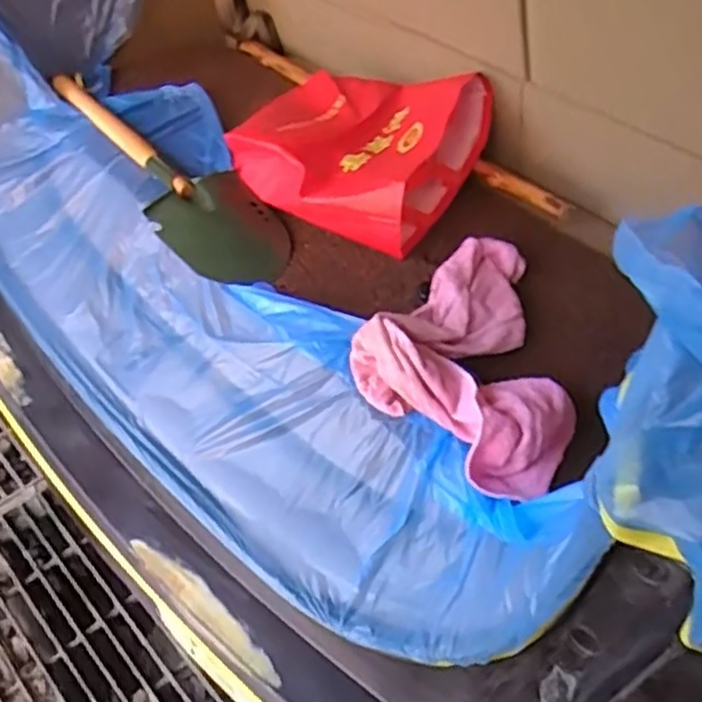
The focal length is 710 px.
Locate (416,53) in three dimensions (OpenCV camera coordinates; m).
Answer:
(0.136, -0.613, 1.472)

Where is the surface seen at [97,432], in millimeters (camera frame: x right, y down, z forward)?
(-365, 117, 1030)

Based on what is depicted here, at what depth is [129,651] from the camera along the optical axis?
143.0 centimetres

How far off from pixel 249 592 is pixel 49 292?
60.5 cm

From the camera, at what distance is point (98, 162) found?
1215mm

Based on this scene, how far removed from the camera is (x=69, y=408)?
1075 mm

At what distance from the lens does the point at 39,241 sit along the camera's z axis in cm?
121.6

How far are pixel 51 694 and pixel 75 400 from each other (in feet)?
2.098

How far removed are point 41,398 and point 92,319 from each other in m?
0.147

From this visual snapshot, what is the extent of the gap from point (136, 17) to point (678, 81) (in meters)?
1.009

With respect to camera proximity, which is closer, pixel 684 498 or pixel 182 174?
pixel 684 498

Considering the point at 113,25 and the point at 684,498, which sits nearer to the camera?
the point at 684,498

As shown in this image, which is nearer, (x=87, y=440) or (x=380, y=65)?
(x=87, y=440)

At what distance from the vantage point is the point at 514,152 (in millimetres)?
1143

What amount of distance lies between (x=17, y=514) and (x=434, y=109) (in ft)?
4.025

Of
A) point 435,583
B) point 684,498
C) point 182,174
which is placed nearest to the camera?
point 684,498

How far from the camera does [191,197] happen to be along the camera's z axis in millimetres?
1084

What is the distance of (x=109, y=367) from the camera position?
1041mm

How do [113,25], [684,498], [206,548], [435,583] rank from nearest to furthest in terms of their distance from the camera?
[684,498] < [435,583] < [206,548] < [113,25]

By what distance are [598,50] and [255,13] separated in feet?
2.574

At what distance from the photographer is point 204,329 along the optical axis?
0.995m

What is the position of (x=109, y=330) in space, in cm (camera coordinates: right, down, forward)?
(-35.9, -3.0, 106.2)

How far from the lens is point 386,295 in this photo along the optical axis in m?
0.974
